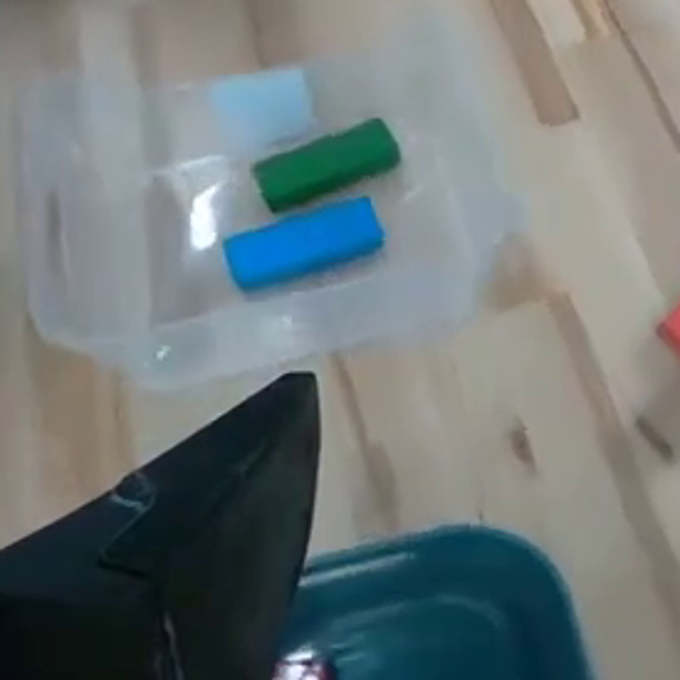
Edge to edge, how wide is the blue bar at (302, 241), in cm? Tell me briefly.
roughly 3.1 centimetres
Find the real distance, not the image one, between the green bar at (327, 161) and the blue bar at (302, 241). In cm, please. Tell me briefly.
Somewhere around 4.7 centimetres.
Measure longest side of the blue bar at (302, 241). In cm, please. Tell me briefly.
About 7.7 centimetres, I think.
